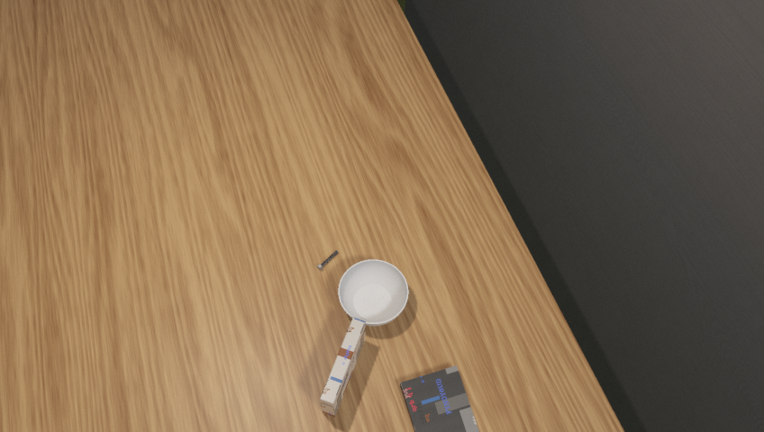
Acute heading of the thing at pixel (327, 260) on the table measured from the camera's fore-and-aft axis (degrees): 39
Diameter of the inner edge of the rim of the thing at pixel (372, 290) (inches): 3.4
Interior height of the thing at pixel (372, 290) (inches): 1.4
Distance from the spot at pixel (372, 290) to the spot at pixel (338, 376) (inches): 6.1
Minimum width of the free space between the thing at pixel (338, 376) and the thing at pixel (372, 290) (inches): 0.3
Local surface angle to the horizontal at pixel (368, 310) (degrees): 0
